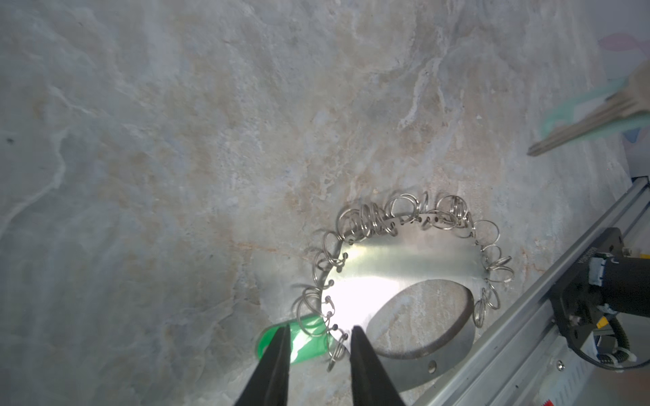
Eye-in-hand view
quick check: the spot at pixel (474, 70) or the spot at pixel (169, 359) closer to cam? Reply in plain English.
Of the spot at pixel (474, 70) and the spot at pixel (169, 359), nearest the camera position is the spot at pixel (169, 359).
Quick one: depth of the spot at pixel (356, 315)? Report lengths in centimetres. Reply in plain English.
The camera is separated from the spot at pixel (356, 315) by 16.0 cm.
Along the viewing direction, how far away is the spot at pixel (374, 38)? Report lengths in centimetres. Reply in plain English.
Seen from the camera, the spot at pixel (374, 38) lies at a depth of 18.9 cm.
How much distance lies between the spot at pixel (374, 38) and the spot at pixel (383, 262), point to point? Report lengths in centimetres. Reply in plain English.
The spot at pixel (374, 38) and the spot at pixel (383, 262) sit about 17.1 cm from each other.
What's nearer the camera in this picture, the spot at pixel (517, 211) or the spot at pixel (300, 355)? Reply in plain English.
Looking at the spot at pixel (517, 211) and the spot at pixel (300, 355), what sits nearer the lens is the spot at pixel (300, 355).
